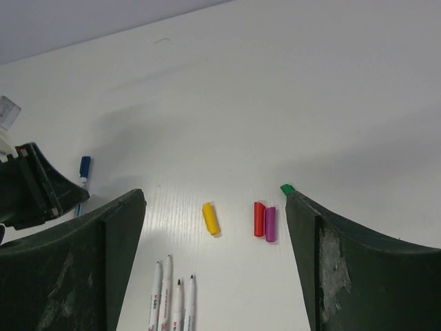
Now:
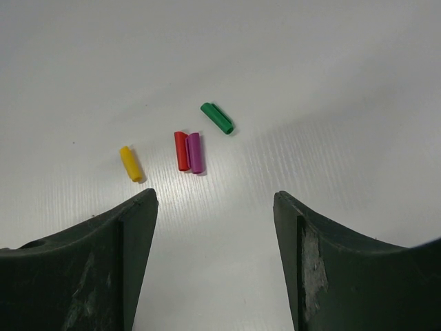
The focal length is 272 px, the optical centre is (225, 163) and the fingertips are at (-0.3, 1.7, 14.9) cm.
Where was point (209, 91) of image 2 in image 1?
[288, 173]
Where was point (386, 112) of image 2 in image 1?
out of view
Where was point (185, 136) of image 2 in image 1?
[263, 208]
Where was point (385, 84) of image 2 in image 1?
out of view
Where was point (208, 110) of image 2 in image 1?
[287, 191]
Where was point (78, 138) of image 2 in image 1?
[172, 184]
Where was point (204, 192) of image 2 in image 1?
[273, 259]
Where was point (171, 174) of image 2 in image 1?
[245, 237]
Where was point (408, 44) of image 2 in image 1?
out of view
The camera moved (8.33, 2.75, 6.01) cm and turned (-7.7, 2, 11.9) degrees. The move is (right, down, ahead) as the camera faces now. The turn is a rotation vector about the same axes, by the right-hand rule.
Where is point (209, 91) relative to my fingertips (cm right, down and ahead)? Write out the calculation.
Same point in image 1: (288, 173)
Lens distortion: small
Without the rotation = (288, 173) rotated by (7.7, -2, -11.9) degrees = (275, 124)
Parallax in x = 275 − 209 = 66 px
Pixels from centre = 275 − 225 = 50 px
Depth = (focal length × move right − pixels from centre × move ahead) ÷ parallax = (272 × 8.33 − 50 × 6.01) ÷ 66 = (2265.76 − 300.5) ÷ 66 = 1965.26 ÷ 66 = 29.8 cm
Right of the camera = (x − centre x) × depth ÷ focal length = (209 − 225) × 29.8 ÷ 272 = -1.8 cm
Down from the camera = (y − centre y) × depth ÷ focal length = (91 − 163) × 29.8 ÷ 272 = -7.9 cm
Offset = (right, down, depth) − fingertips = (-1.8, -7.9, 29.8) − (-0.3, 1.7, 14.9) = (-1.5, -9.6, 14.9) cm
Between the fingers? no
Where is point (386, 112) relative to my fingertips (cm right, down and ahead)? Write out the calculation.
Same point in image 1: out of view, so can't triangulate
Estimated depth ≈ 23.4 cm
Right of the camera ≈ 14.0 cm
Down from the camera ≈ -4.5 cm
Offset = (right, down, depth) − fingertips = (14.0, -4.5, 23.4) − (-0.3, 1.7, 14.9) = (14.3, -6.2, 8.5) cm
Between the fingers? no
